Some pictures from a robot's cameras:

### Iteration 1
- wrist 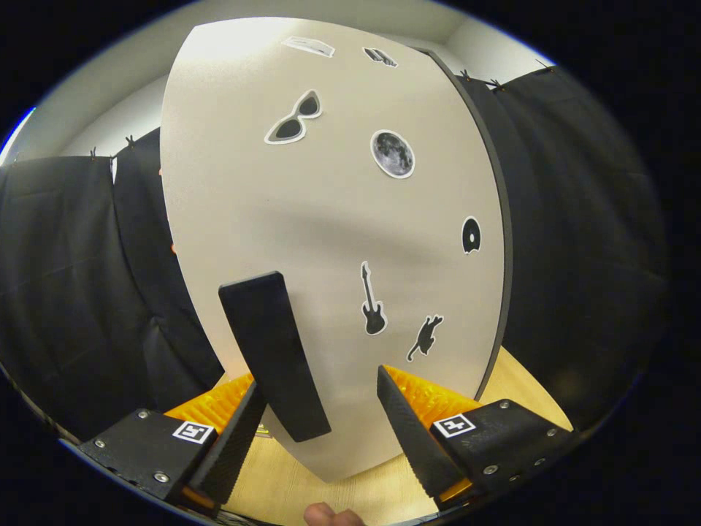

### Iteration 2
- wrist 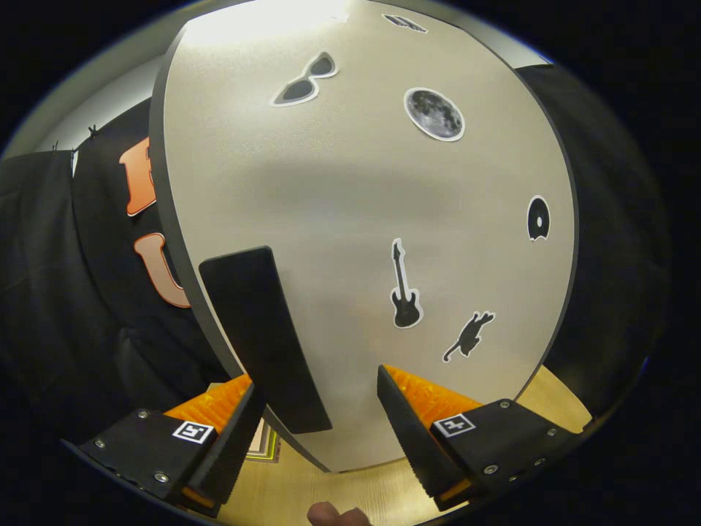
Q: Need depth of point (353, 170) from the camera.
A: 11.9cm
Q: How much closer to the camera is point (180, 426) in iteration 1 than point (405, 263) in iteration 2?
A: 8.7cm
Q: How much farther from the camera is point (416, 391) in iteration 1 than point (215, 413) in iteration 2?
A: 3.5cm
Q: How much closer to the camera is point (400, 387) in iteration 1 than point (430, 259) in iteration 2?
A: 2.6cm
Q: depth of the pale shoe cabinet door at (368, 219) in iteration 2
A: 12.8cm
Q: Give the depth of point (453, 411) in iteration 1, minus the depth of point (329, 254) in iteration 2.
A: -4.5cm
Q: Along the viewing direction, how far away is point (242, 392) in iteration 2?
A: 10.1cm
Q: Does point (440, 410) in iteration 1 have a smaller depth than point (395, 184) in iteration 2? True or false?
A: true
